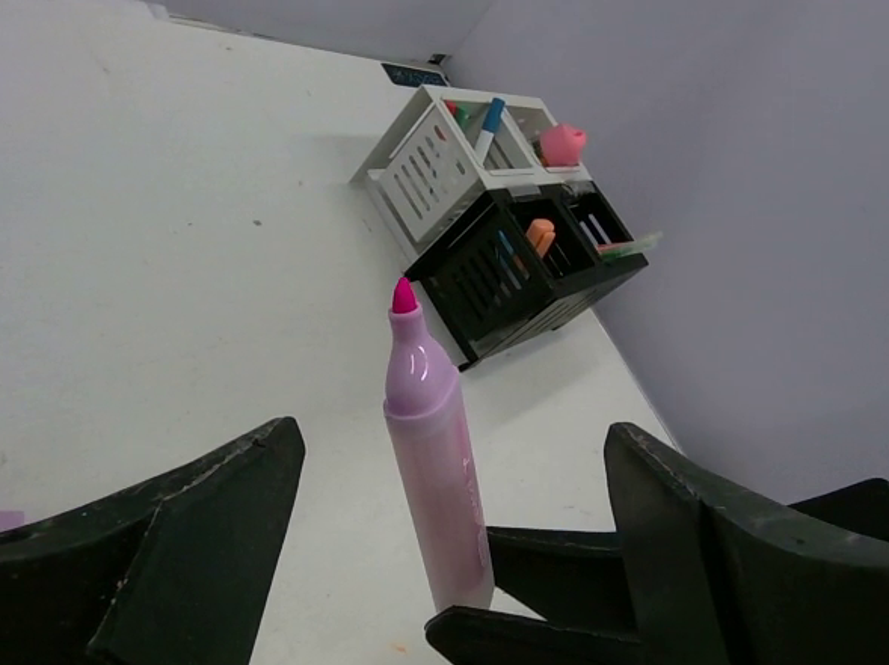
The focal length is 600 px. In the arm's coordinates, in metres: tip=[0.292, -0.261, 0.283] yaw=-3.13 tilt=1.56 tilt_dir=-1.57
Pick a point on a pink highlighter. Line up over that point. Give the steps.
Pink highlighter: at (424, 410)
Spot straight below the gripper: (160, 641)
Error right in the picture ≈ -0.018 m, ignoring height (the point only appears right of the landing spot because of the viewpoint)
Error up in the picture ≈ -0.009 m, ignoring height (the point only appears above the landing spot because of the viewpoint)
Picture right, in the arm's axes = (cos(yaw), sin(yaw)) = (cos(-3.13), sin(-3.13)) = (-1.000, -0.012)
Picture up, in the arm's axes = (-sin(yaw), cos(yaw)) = (0.012, -1.000)
Move = error right × picture right + error up × picture up = -0.018 × (-1.000, -0.012) + (-0.009) × (0.012, -1.000) = (0.018, 0.009) m
Goal = tip + move = (0.292, -0.261) + (0.018, 0.009) = (0.310, -0.252) m
Distance to move = √(0.018² + 0.009²) = 0.02012 m
Already lined up (within 0.02 m)? 0.02012 ≥ 0.02, so no
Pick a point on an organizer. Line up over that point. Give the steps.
Organizer: at (498, 294)
Spot straight below the gripper: (160, 641)
Error right in the picture ≈ 0.164 m
Error up in the picture ≈ 0.288 m
Picture right, in the arm's axes = (cos(yaw), sin(yaw)) = (cos(-3.13), sin(-3.13)) = (-1.000, -0.012)
Picture up, in the arm's axes = (-sin(yaw), cos(yaw)) = (0.012, -1.000)
Move = error right × picture right + error up × picture up = 0.164 × (-1.000, -0.012) + 0.288 × (0.012, -1.000) = (-0.161, -0.290) m
Goal = tip + move = (0.292, -0.261) + (-0.161, -0.290) = (0.131, -0.551) m
Distance to move = √((-0.161)² + (-0.290)²) = 0.332 m
Already lined up (within 0.02 m)? 0.332 ≥ 0.02, so no
